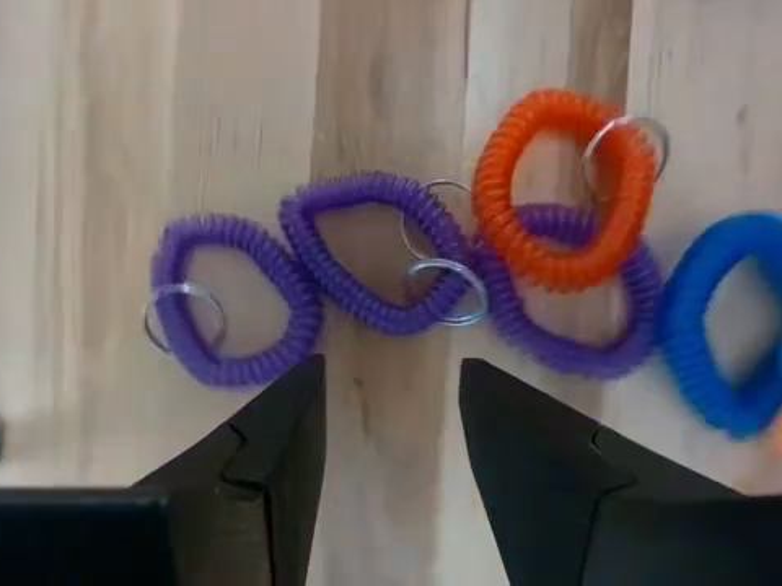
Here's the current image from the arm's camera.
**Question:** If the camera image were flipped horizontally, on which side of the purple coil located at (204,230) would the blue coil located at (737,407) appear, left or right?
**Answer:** left

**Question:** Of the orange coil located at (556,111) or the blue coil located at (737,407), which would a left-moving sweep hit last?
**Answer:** the orange coil

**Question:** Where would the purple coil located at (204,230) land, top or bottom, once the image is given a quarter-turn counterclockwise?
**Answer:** bottom

